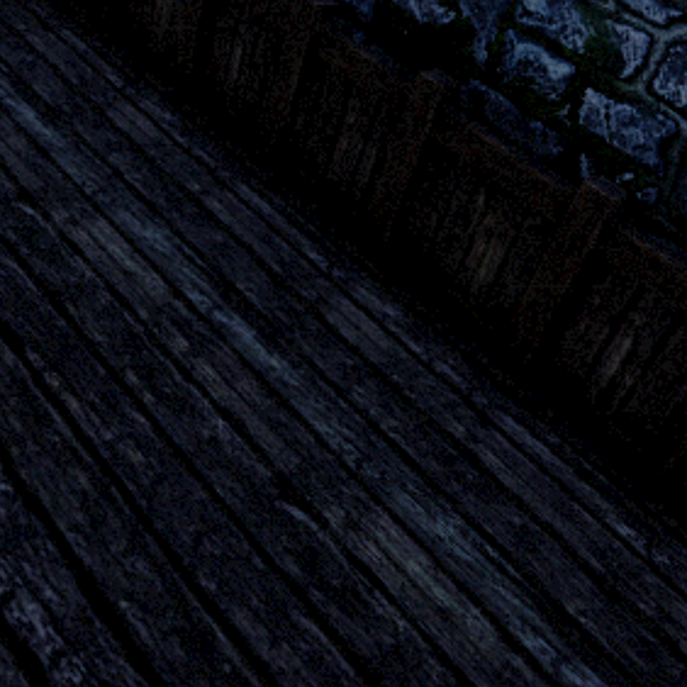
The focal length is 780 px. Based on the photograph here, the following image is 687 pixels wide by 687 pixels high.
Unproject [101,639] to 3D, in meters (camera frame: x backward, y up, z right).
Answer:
(-2.50, -0.83, -0.69)

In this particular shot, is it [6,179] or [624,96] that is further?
[6,179]

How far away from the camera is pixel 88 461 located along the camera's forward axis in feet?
9.54

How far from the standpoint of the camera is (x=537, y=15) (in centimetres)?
350

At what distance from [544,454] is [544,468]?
7 cm

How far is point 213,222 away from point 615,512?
241 cm

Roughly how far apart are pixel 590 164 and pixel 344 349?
4.83ft

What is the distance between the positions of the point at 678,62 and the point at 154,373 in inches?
101

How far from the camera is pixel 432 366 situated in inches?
149

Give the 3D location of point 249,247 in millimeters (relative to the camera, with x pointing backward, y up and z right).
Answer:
(-4076, 523, -474)

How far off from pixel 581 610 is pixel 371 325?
156 centimetres

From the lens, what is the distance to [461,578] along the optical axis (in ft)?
9.73

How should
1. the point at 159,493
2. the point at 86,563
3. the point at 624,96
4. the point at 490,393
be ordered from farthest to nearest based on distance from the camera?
1. the point at 490,393
2. the point at 624,96
3. the point at 159,493
4. the point at 86,563

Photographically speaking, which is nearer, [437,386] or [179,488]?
[179,488]

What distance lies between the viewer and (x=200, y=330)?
11.6ft

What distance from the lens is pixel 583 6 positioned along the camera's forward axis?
131 inches

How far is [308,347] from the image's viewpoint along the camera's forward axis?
363 cm

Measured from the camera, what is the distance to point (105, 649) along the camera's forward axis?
2.48 metres

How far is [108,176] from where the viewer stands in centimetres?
418

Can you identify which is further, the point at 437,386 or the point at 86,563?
the point at 437,386

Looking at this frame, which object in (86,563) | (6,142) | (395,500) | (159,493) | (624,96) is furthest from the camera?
(6,142)

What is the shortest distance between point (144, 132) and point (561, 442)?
2933 millimetres

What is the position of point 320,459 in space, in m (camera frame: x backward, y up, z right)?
(-3.19, -0.43, -0.08)
